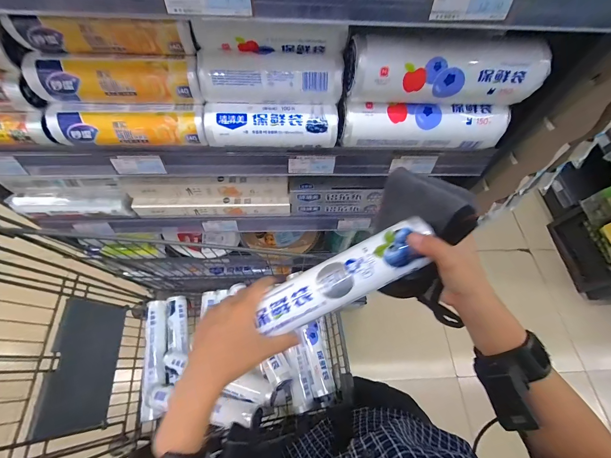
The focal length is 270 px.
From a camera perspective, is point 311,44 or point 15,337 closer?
point 311,44

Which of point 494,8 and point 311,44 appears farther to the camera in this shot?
point 311,44

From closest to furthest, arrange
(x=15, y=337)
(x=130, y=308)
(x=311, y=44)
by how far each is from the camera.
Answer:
1. (x=311, y=44)
2. (x=15, y=337)
3. (x=130, y=308)

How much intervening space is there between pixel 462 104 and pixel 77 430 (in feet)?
3.098

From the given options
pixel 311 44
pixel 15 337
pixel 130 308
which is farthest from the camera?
pixel 130 308

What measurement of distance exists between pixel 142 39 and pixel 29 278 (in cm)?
55.4

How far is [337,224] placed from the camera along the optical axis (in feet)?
2.067

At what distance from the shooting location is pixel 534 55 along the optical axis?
0.334 meters

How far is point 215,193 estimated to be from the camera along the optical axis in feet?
1.789

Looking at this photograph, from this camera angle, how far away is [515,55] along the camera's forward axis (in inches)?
13.79

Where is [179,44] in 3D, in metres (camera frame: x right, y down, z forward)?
(-0.149, -0.218, 0.324)

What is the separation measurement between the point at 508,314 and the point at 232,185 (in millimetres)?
467

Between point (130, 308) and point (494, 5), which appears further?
point (130, 308)

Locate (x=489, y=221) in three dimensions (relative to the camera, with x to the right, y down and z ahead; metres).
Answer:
(0.392, -0.016, 0.584)

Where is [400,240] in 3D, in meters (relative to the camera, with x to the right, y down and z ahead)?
(0.100, 0.012, 0.291)

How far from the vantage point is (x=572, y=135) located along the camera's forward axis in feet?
1.221

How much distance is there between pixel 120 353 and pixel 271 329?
0.634m

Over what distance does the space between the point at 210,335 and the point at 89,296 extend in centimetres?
58.1

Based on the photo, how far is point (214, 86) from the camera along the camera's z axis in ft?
1.110

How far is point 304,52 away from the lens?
0.343 metres

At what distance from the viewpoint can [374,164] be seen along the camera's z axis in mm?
453

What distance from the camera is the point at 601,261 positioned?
4.587 ft

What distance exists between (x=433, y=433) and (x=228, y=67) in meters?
0.497
